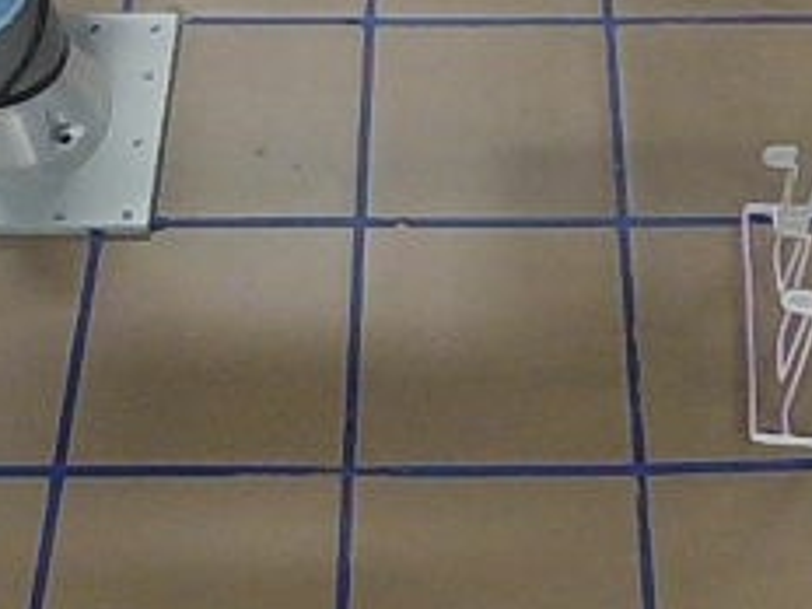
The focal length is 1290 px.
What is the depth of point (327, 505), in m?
1.045
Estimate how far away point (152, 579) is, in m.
1.018
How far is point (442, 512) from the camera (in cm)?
104.4
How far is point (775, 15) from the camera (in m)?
1.298
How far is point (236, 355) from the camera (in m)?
1.116
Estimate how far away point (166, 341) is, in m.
1.123
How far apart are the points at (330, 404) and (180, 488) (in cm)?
14.0
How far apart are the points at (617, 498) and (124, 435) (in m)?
0.413
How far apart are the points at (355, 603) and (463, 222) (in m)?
0.361
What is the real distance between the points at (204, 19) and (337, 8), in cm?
13.4
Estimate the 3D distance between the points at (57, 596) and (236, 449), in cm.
17.8
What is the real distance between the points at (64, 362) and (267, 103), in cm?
31.8
